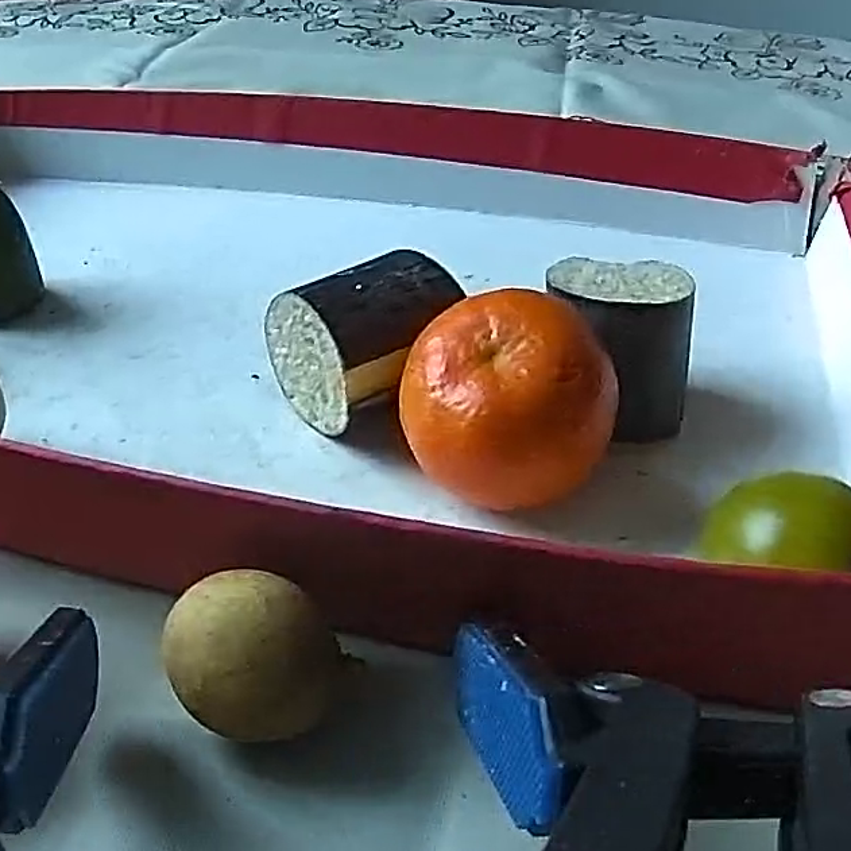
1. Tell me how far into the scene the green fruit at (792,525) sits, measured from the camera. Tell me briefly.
15.3cm or so.
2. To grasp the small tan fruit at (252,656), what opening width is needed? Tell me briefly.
Just about 3.0cm.
